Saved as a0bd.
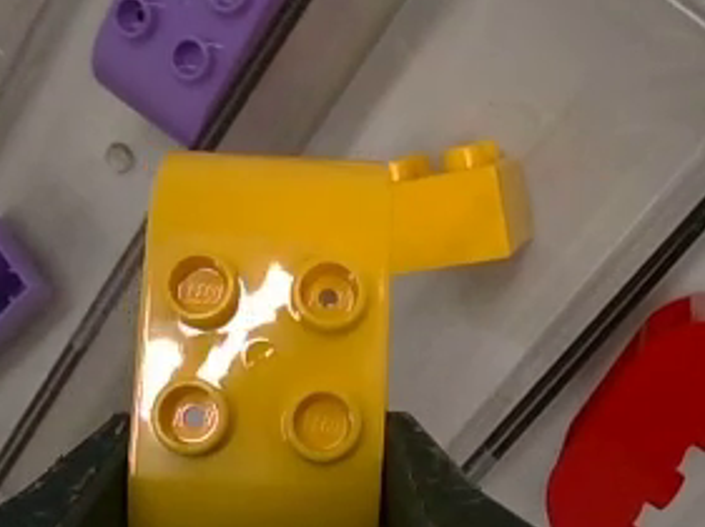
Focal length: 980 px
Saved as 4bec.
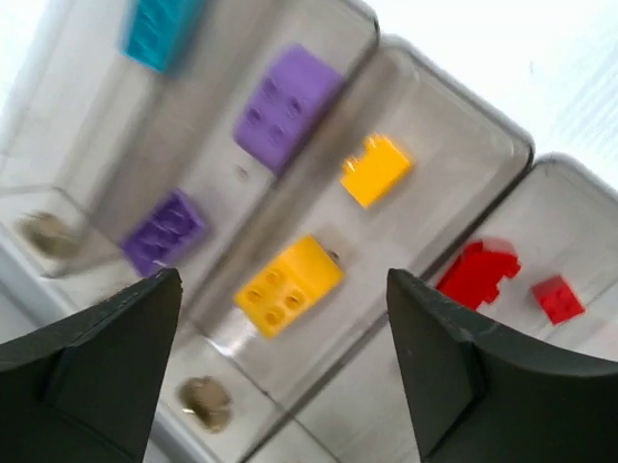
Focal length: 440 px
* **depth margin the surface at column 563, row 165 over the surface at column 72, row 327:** 4.9 inches
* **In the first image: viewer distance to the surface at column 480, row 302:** 9.4 inches
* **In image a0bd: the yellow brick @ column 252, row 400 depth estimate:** 4.7 inches
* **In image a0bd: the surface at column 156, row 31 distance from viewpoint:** 8.2 inches
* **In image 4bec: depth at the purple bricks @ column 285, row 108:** 8.3 inches
